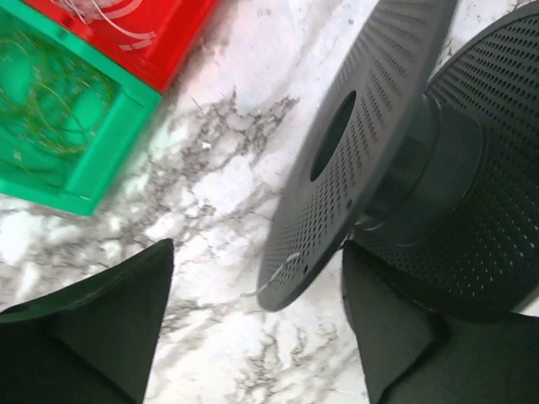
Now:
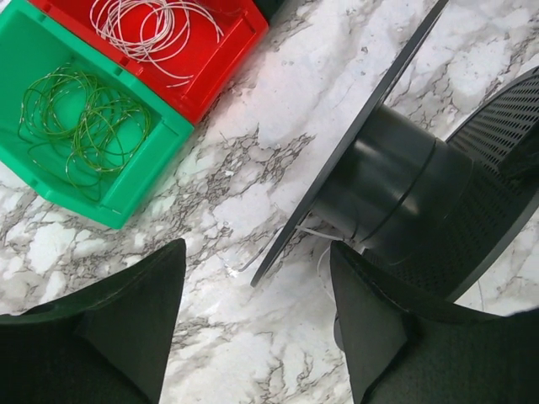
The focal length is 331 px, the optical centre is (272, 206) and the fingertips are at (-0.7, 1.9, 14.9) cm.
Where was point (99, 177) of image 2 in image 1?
[62, 157]
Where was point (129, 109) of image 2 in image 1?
[85, 77]
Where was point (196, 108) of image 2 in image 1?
[162, 72]
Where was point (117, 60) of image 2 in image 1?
[59, 20]
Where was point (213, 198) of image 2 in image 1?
[191, 174]
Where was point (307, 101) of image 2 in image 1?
[289, 58]
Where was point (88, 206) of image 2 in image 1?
[50, 195]
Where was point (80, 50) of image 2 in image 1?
[12, 8]
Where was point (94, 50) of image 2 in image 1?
[30, 8]
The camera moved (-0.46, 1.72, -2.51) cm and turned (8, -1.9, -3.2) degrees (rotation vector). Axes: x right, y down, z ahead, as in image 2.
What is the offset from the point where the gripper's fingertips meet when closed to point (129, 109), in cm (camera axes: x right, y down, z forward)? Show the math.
In image 1: (85, 77)
Lens distortion: small
Corrected for the turn = (85, 77) rotated by (-8, 1.9, 3.2) degrees = (113, 120)
Shift in x = 113 − 129 = -16 px
Pixels from centre = 113 − 272 = -159 px
Depth = (focal length × move right − pixels from centre × move ahead) ÷ shift = (331 × (-0.46) − (-159) × (-2.51)) ÷ (-16) = (-152.26 − 399.09) ÷ (-16) = -551.35 ÷ (-16) = 34.5 cm
Right of the camera = (x − centre x) × depth ÷ focal length = (129 − 272) × 34.5 ÷ 331 = -14.9 cm
Down from the camera = (y − centre y) × depth ÷ focal length = (109 − 206) × 34.5 ÷ 331 = -10.1 cm
Offset = (right, down, depth) − fingertips = (-14.9, -10.1, 34.5) − (-0.7, 1.9, 14.9) = (-14.2, -12.0, 19.6) cm
Between the fingers? no
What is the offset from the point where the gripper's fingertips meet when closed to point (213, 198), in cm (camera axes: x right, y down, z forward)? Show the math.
In image 1: (191, 174)
Lens distortion: small
Corrected for the turn = (191, 174) rotated by (-8, 1.9, 3.2) degrees = (203, 216)
Shift in y = 216 − 198 = 18 px
Pixels from centre = 216 − 206 = 10 px
Depth = (focal length × move down − pixels from centre × move ahead) ÷ shift = (331 × 1.72 − 10 × (-2.51)) ÷ 18 = (569.32 − (-25.1)) ÷ 18 = 594.42 ÷ 18 = 33.0 cm
Right of the camera = (x − centre x) × depth ÷ focal length = (213 − 272) × 33.0 ÷ 331 = -5.9 cm
Down from the camera = (y − centre y) × depth ÷ focal length = (198 − 206) × 33.0 ÷ 331 = -0.8 cm
Offset = (right, down, depth) − fingertips = (-5.9, -0.8, 33.0) − (-0.7, 1.9, 14.9) = (-5.2, -2.7, 18.1) cm
Between the fingers? no
